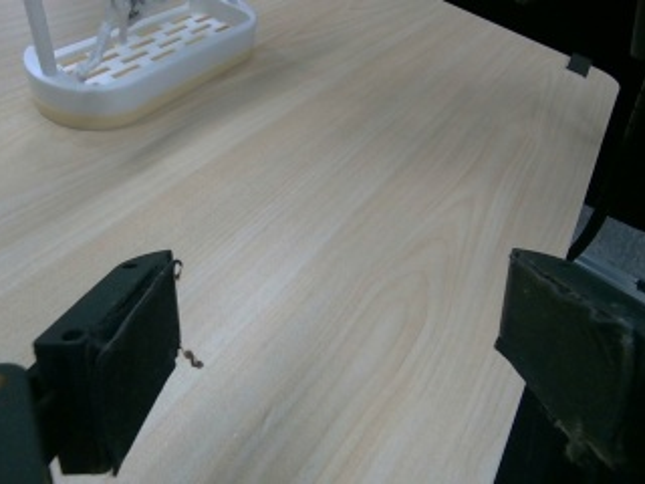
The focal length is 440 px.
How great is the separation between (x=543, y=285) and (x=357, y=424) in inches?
4.18

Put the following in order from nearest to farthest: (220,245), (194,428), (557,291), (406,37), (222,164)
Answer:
(557,291), (194,428), (220,245), (222,164), (406,37)

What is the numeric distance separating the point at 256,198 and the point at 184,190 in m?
0.037

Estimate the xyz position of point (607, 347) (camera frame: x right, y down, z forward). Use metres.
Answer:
(0.043, 0.016, 0.067)

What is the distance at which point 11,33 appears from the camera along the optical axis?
279 millimetres

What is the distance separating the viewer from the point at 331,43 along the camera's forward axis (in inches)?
14.50

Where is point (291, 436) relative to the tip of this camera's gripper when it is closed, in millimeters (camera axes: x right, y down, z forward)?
(-17, 62, 42)

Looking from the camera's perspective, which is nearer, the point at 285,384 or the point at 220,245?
the point at 285,384

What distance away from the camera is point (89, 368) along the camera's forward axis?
0.062m

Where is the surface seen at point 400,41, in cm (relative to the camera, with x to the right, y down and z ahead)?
(7.0, -18.2, 40.0)

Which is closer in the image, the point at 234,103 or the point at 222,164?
the point at 222,164

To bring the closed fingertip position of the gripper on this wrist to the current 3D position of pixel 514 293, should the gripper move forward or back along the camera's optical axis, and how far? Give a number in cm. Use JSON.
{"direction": "back", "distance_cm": 2.4}

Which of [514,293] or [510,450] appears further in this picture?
[510,450]

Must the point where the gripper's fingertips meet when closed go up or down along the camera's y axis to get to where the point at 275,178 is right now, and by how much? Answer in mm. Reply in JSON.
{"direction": "up", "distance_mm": 43}

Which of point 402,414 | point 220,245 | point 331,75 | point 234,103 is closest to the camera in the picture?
point 402,414

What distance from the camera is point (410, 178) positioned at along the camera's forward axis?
0.270 metres

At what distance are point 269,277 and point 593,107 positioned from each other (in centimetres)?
35.7

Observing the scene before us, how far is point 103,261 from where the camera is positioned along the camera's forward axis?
184 mm

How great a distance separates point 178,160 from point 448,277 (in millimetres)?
156

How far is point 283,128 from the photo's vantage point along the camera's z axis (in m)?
0.275

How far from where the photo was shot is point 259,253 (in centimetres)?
20.7

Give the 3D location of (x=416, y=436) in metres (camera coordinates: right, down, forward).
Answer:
(0.035, 0.074, 0.167)

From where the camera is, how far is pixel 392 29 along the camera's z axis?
0.413 m

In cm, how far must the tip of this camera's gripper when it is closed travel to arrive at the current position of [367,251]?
11.1

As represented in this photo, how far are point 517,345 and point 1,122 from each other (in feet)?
0.865

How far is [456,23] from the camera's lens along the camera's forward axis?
45.9 centimetres
